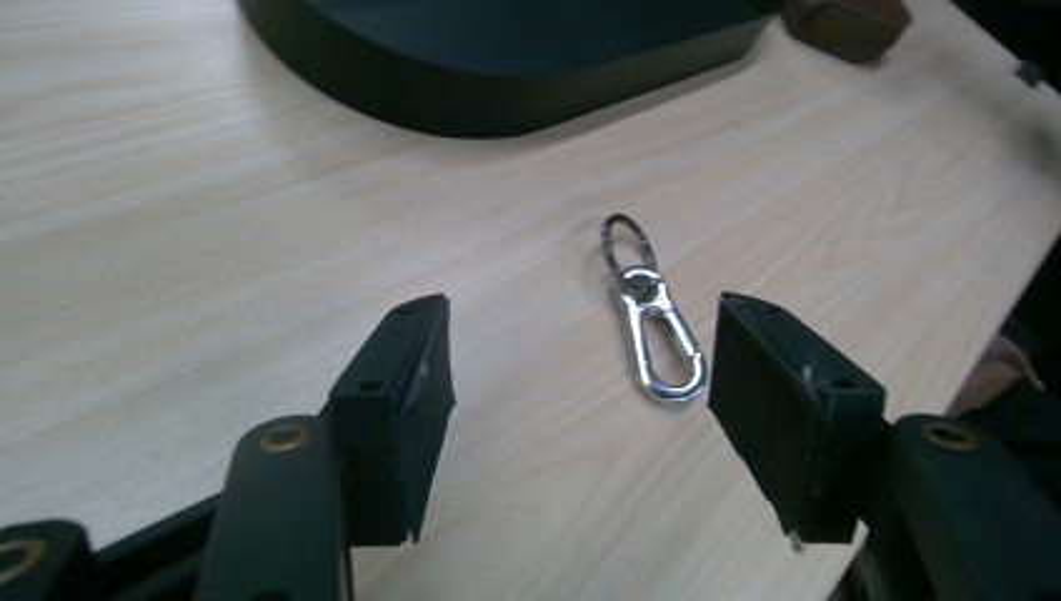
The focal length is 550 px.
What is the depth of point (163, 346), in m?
0.133
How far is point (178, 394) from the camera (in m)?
0.130
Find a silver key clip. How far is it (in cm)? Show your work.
Pixel: (639, 294)
Edges: (603, 228), (686, 402)
Apparent size = √((686 − 603)² + (402 − 228)²) = 193 px
Actual size ≈ 6.5 cm
Depth = focal length × actual size ÷ apparent size = 550 × 6.5 ÷ 193 = 18.5 cm
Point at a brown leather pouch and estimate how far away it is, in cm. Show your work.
Pixel: (852, 28)
Edges: (791, 31), (902, 31)
Apparent size = 902 − 791 = 111 px
Actual size ≈ 6.6 cm
Depth = focal length × actual size ÷ apparent size = 550 × 6.6 ÷ 111 = 32.7 cm
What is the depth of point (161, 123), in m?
0.159
